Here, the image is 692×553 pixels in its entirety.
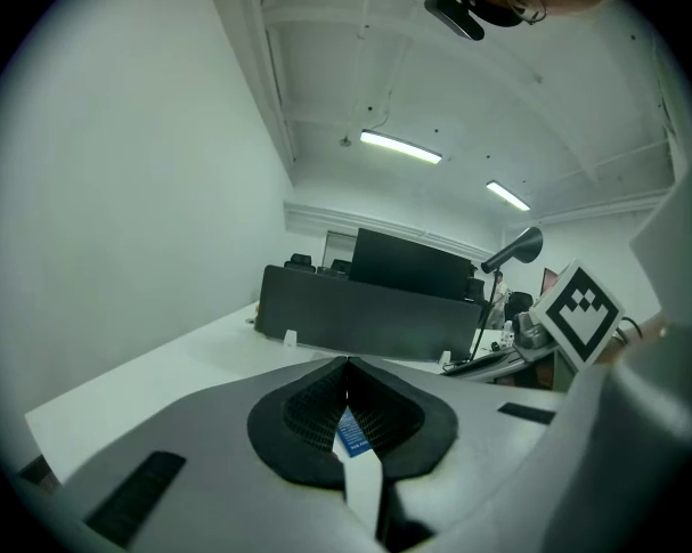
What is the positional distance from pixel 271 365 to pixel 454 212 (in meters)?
4.38

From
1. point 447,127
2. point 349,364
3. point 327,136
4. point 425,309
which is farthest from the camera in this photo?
point 327,136

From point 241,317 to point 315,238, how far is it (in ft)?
10.21

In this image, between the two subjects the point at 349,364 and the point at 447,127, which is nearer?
the point at 349,364

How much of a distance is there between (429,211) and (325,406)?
4080mm

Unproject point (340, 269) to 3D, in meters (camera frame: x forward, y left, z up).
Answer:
(2.333, 0.078, 0.093)

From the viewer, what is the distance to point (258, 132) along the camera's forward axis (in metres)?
1.47

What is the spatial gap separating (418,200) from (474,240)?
167.4 cm

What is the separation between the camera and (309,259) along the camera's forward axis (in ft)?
9.16

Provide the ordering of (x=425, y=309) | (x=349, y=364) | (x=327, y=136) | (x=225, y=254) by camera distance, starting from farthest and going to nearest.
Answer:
(x=327, y=136) > (x=225, y=254) > (x=425, y=309) > (x=349, y=364)

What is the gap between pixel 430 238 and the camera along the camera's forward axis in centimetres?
330.3

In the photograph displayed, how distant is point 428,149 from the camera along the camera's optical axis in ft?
6.37

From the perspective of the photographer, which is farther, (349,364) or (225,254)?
(225,254)

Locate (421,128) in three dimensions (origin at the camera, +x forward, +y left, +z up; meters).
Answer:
(2.077, -1.199, 2.353)

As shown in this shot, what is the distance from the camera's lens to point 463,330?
0.59 meters

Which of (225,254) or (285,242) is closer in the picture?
(225,254)

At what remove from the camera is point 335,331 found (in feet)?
1.81

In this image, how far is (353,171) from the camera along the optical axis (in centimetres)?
330.4

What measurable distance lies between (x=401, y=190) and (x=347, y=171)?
4.078ft

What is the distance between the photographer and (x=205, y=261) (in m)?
1.21

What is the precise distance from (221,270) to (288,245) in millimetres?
2167

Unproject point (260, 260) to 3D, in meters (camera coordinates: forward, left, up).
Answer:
(2.396, 1.273, 0.235)

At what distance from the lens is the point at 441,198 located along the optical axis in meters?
3.40
